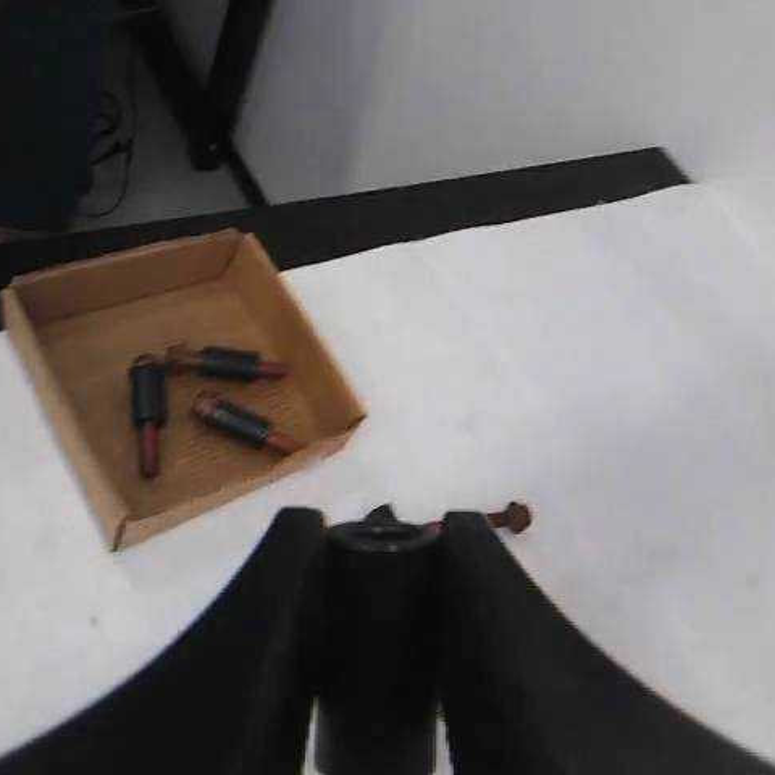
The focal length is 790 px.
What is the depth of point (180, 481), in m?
0.469
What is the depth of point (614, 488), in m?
0.589
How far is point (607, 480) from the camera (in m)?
0.592
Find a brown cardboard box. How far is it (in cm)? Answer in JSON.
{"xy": [83, 318], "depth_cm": 49.7}
